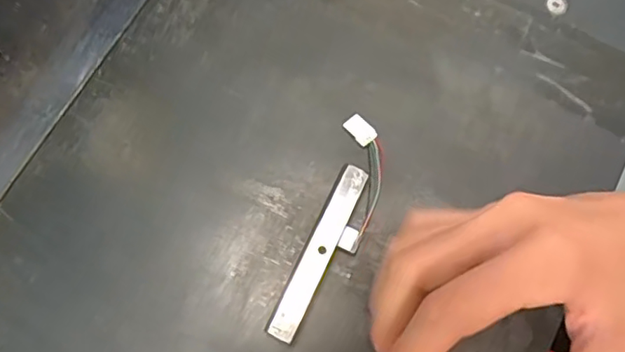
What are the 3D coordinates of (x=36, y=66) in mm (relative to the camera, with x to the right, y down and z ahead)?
(-164, -65, 332)

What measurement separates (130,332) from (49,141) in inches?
4.68

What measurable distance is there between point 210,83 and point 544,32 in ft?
0.67

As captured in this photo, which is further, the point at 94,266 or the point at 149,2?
the point at 149,2

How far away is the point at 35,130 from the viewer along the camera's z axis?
320 mm

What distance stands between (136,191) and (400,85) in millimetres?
163

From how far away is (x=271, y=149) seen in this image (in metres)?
0.32

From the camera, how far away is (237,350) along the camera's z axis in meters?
0.28

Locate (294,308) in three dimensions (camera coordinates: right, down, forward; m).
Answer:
(-0.009, 0.067, 0.279)

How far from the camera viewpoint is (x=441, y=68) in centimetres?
33.2

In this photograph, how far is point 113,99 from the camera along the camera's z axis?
1.063 feet

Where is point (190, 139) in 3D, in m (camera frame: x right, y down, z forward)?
(-0.070, -0.021, 0.320)

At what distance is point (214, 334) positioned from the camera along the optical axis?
0.29 m

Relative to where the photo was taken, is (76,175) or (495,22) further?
(495,22)

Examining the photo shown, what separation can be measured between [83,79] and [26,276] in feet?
0.38

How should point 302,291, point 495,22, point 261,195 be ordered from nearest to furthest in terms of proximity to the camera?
point 302,291 < point 261,195 < point 495,22

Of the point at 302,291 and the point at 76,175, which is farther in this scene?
the point at 76,175

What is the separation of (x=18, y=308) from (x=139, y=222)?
75 millimetres

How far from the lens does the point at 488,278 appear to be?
204 millimetres

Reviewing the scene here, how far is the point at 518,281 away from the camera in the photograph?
0.660 ft

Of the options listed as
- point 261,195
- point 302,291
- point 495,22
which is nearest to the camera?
point 302,291

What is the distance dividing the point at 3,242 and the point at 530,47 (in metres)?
0.32

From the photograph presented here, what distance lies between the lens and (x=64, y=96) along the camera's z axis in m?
0.33
